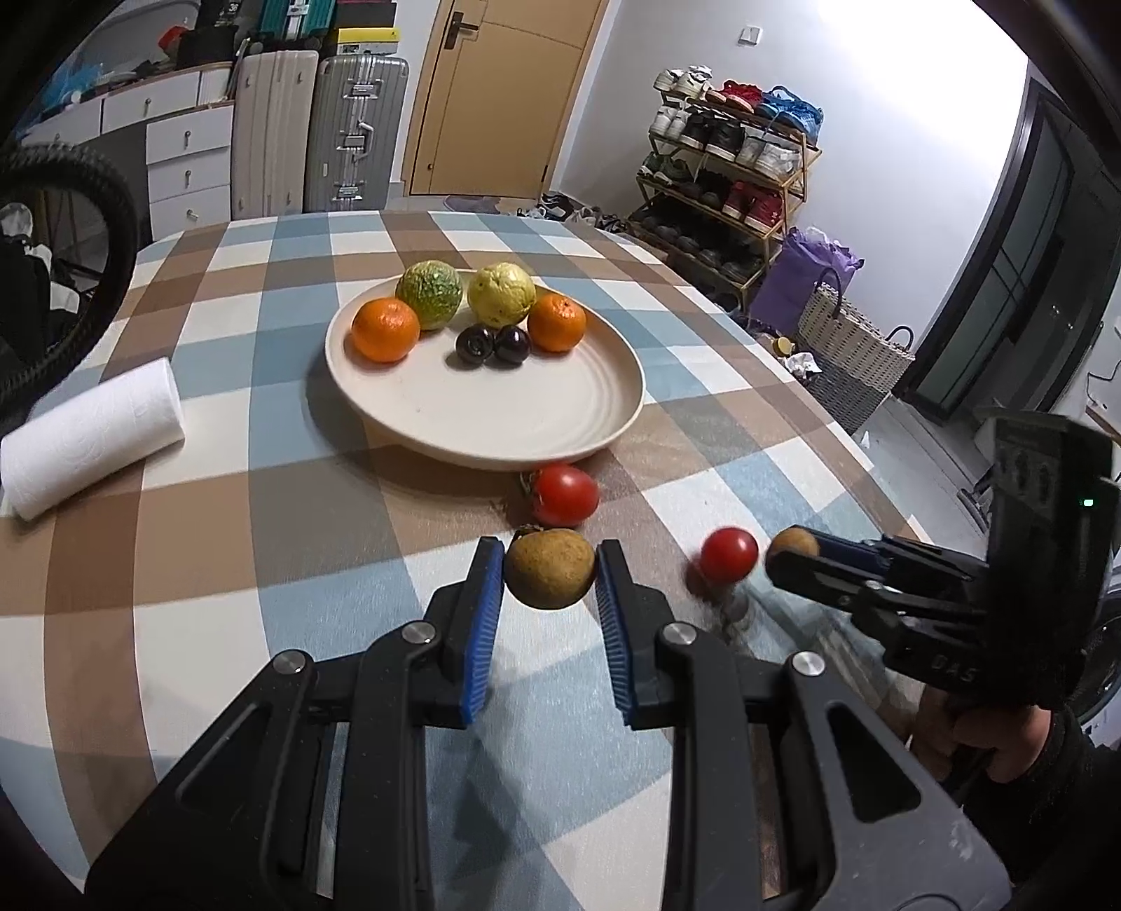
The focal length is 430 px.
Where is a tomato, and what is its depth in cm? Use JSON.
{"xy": [565, 495], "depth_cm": 18.6}
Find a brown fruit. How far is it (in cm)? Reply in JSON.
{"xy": [551, 577], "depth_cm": 10.9}
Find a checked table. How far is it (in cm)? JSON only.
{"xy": [211, 491], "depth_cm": 15.5}
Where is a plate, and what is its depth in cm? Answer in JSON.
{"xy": [491, 421], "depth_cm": 23.6}
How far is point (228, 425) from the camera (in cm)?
18.3
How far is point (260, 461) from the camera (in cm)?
17.6
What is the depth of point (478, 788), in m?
0.11
